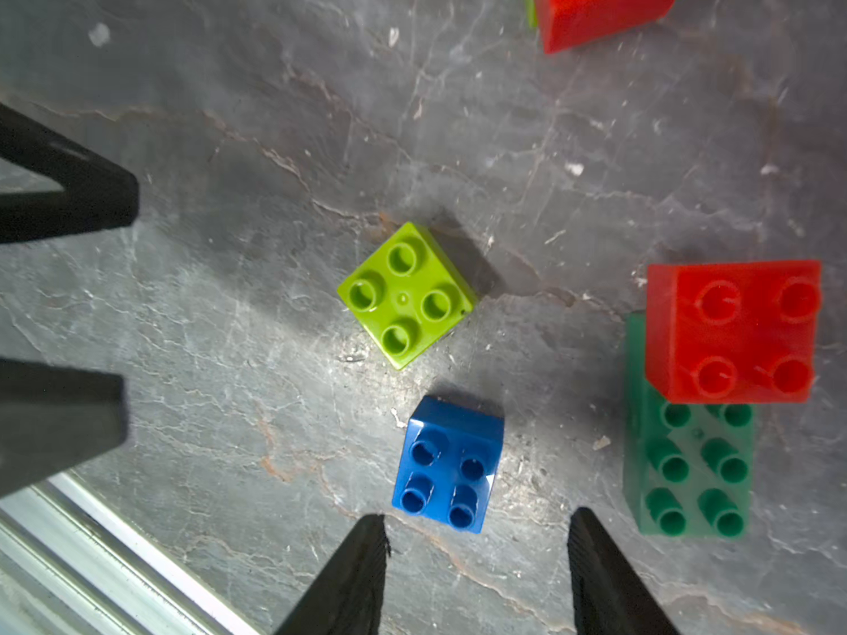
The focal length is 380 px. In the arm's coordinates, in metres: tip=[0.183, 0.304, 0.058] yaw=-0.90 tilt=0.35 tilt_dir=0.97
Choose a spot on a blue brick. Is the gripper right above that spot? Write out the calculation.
Blue brick: pixel (449, 460)
Where the gripper would land: (485, 486)
Offset right in the picture ≈ -0.012 m
Offset up in the picture ≈ 0.007 m
Picture right, in the arm's axes = (cos(yaw), sin(yaw)) = (cos(-0.90), sin(-0.90)) = (0.622, -0.783)
Picture up, in the arm's axes = (-sin(yaw), cos(yaw)) = (0.783, 0.622)
Move = offset right · picture right + offset up · picture up = -0.012 · (0.622, -0.783) + 0.007 · (0.783, 0.622) = (-0.002, 0.014) m
Target = tip + move = (0.183, 0.304) + (-0.002, 0.014) = (0.181, 0.318) m
Length of the move = √((-0.002)² + 0.014²) = 0.014 m
Lined up (within 0.02 m)? 0.014 < 0.02, so yes
